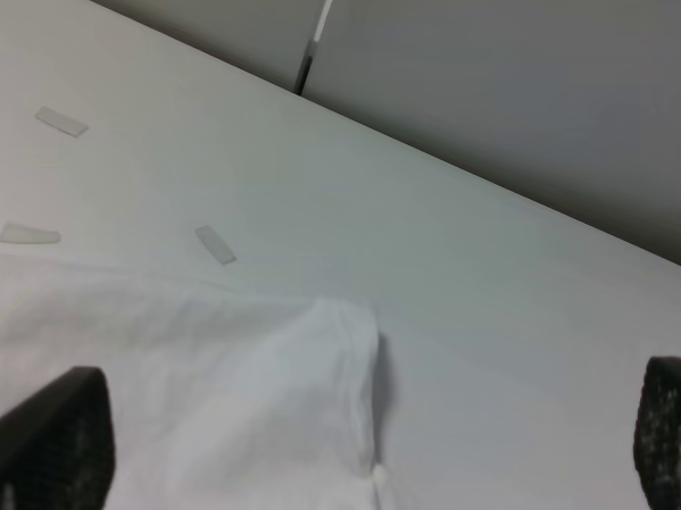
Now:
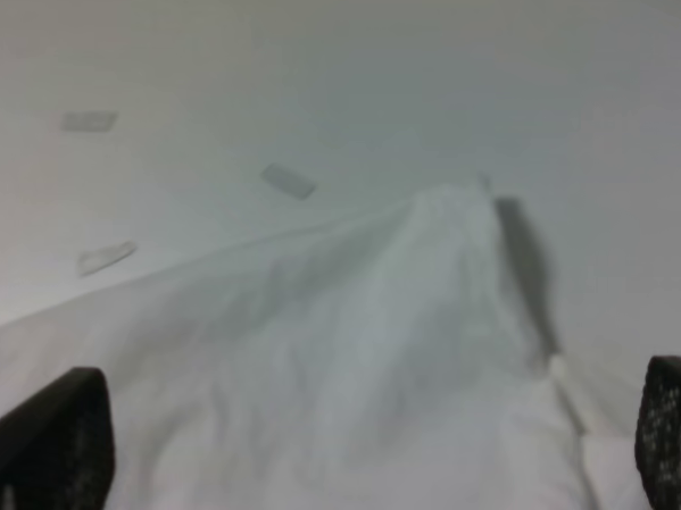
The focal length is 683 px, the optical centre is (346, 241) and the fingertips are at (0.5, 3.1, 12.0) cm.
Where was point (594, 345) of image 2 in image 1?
[410, 469]
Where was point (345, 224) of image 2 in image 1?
[250, 297]
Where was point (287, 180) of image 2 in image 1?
[214, 243]
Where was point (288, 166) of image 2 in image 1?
[218, 234]
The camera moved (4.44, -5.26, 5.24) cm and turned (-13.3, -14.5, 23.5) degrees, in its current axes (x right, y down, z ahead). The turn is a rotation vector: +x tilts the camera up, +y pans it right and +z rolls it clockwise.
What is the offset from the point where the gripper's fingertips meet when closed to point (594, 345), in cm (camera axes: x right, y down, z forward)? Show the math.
Match in image 1: (410, 469)
Lens distortion: small
Corrected for the turn = (410, 469) rotated by (13.3, 14.5, -23.5) degrees = (639, 235)
Disparity in y = 235 - 345 = -110 px
Pixels from centre = 235 - 241 = -6 px
Depth = (focal length * move down - pixels from centre * move ahead) / disparity = (683 * (-5.26) - (-6) * 5.24) / (-110) = (-3592.58 - (-31.44)) / (-110) = -3561.14 / (-110) = 32.4 cm
Right of the camera ~ 11.6 cm
Down from the camera ~ 4.9 cm
Offset = (right, down, depth) - fingertips = (11.6, 4.9, 32.4) - (0.5, 3.1, 12.0) = (11.1, 1.8, 20.4) cm
Between the fingers? no
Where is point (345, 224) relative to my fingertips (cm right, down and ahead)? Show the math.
Match in image 1: (250, 297)
Lens distortion: small
Corrected for the turn = (250, 297) rotated by (13.3, 14.5, -23.5) degrees = (418, 140)
Disparity in y = 140 - 224 = -84 px
Pixels from centre = 140 - 241 = -101 px
Depth = (focal length * move down - pixels from centre * move ahead) / disparity = (683 * (-5.26) - (-101) * 5.24) / (-84) = (-3592.58 - (-529.24)) / (-84) = -3063.34 / (-84) = 36.5 cm
Right of the camera = (x - centre x) * depth / focal length = (345 - 346) * 36.5 / 683 = -0.1 cm
Down from the camera = (y - centre y) * depth / focal length = (224 - 241) * 36.5 / 683 = -0.9 cm
Offset = (right, down, depth) - fingertips = (-0.1, -0.9, 36.5) - (0.5, 3.1, 12.0) = (-0.6, -4.0, 24.5) cm
Between the fingers? no
